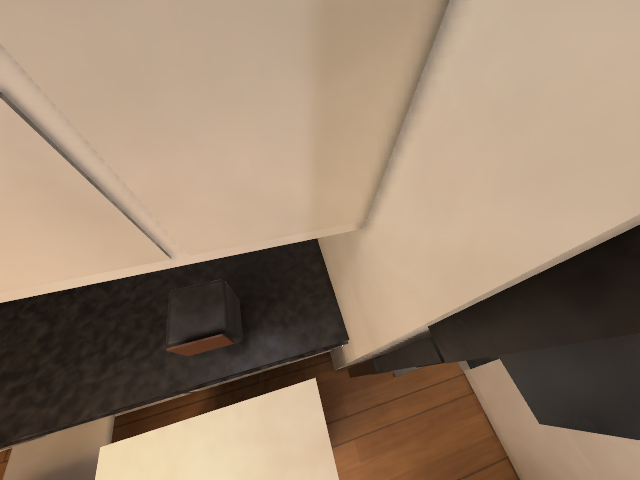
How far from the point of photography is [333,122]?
1.197 feet

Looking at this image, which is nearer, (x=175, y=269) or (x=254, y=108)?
(x=254, y=108)

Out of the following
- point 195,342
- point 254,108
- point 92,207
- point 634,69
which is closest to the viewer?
point 634,69

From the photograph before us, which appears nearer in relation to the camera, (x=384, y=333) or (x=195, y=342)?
(x=384, y=333)

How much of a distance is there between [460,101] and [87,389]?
1554 mm

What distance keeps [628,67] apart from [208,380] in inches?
51.95

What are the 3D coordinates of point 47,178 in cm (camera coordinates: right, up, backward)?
(-37.5, 8.5, -31.8)

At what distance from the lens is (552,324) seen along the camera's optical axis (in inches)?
11.12

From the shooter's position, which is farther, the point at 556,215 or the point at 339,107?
the point at 339,107

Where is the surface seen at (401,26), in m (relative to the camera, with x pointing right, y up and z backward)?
(0.100, 0.261, -0.283)

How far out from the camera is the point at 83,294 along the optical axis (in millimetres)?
1172

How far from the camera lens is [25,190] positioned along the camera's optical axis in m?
0.323

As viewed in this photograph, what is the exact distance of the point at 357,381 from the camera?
1812 millimetres

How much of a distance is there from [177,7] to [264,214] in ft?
1.075

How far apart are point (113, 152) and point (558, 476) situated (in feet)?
7.859

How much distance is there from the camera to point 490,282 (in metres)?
0.297

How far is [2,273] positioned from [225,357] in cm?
79.8

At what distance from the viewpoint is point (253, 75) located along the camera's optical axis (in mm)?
283

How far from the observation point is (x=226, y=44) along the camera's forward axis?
25.3cm

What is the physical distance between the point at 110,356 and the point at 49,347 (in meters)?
0.282

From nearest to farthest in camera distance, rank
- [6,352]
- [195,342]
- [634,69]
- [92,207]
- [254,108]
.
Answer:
[634,69], [254,108], [92,207], [195,342], [6,352]

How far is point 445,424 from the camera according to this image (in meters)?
1.698

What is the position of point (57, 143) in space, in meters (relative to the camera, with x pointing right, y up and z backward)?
(-0.333, 0.122, -0.293)
